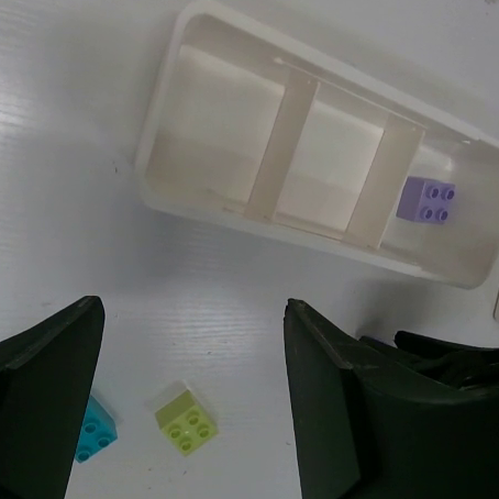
- If every pixel's y were replaced by height minus y, which side would the purple lego @ (427,198) land on, right or left?
- Right
- Pushing the purple lego @ (427,198) away from the lime brick @ (185,421): right or left, camera view?
- Right
- Viewed upside down, would the lime brick @ (185,421) look lower in the photo than the purple lego @ (427,198)?
- No
